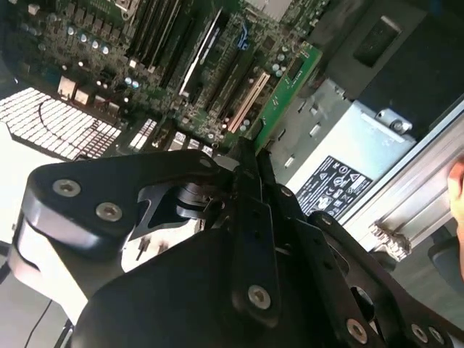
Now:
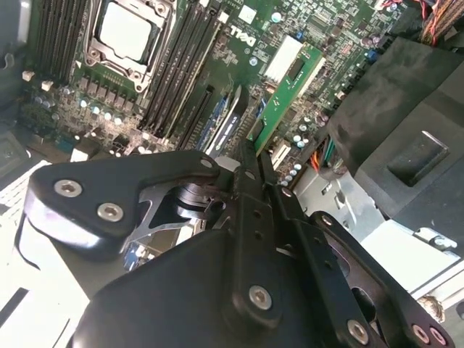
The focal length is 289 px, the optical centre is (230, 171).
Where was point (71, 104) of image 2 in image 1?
[58, 33]
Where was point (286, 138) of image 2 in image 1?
[266, 70]
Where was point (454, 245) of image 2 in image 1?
[410, 127]
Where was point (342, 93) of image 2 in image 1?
[316, 21]
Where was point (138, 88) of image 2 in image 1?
[125, 15]
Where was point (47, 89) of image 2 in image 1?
[34, 13]
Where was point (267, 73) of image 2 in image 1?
out of view
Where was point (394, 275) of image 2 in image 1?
[360, 164]
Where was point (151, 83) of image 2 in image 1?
[137, 9]
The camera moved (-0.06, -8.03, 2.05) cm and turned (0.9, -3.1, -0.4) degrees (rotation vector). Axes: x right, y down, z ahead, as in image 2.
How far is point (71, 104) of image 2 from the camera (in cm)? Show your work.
Same point in image 1: (58, 33)
Lens distortion: small
With the camera's turn undone = (58, 33) rotated by (-0.9, 3.1, 0.4) degrees = (81, 41)
Disparity in y = 41 - 104 = -63 px
Pixels from centre = 41 - 171 = -130 px
Depth = (focal length × move down - pixels from centre × move ahead) / disparity = (289 × (-8.03) - (-130) × 2.05) / (-63) = (-2320.67 - (-266.5)) / (-63) = -2054.17 / (-63) = 32.6 cm
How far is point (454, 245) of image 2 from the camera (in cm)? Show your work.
Same point in image 1: (410, 127)
Lens distortion: small
With the camera's turn undone = (410, 127) rotated by (-0.9, 3.1, 0.4) degrees = (432, 131)
Disparity in y = 131 - 245 = -114 px
Pixels from centre = 131 - 171 = -40 px
Depth = (focal length × move down - pixels from centre × move ahead) / disparity = (289 × (-8.03) - (-40) × 2.05) / (-114) = (-2320.67 - (-82)) / (-114) = -2238.67 / (-114) = 19.6 cm
